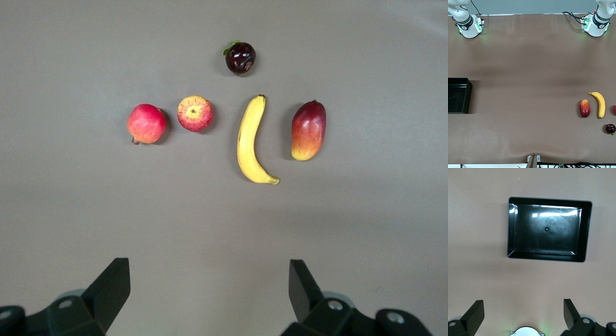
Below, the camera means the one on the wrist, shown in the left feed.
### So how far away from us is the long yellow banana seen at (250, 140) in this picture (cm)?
Looks like 55.9 cm.

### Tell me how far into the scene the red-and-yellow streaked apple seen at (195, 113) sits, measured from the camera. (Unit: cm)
Roughly 53.0 cm.

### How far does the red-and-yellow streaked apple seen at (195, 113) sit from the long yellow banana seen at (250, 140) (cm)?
Just about 12.3 cm.

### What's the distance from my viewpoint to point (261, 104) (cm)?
Close to 55.4 cm.

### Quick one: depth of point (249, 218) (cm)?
61.7 cm, roughly.

